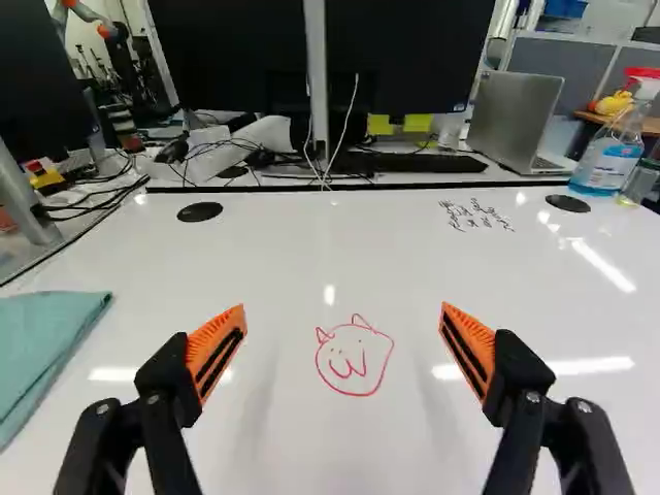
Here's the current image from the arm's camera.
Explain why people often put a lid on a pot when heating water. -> A lid traps heat, so the water boils faster.
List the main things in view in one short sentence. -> There are two grippers, a teal cloth, marker drawings, monitors, cables, a laptop and a spray bottle.
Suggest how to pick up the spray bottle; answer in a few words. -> Grip it upright, avoiding the trigger.
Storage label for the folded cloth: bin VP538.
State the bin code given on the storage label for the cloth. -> The cloth's bin code is VP538.
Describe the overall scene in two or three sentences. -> Two black gripper arms with orange tips reach over a glossy white tabletop that has marker drawings on it. Behind it are dark monitors, tangled cables and an open laptop. A teal cloth lies on the left and a spray bottle stands on the right.
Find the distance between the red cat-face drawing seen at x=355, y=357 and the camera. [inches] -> 10.6 inches.
